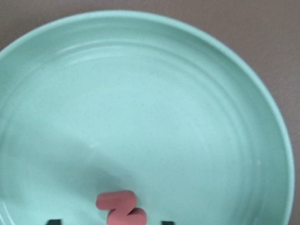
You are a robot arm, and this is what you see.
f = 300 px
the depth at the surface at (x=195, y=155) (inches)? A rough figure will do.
around 7 inches
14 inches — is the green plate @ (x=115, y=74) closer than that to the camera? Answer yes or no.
yes
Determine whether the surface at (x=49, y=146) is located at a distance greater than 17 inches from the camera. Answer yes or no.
no
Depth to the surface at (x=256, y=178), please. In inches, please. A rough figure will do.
around 7 inches
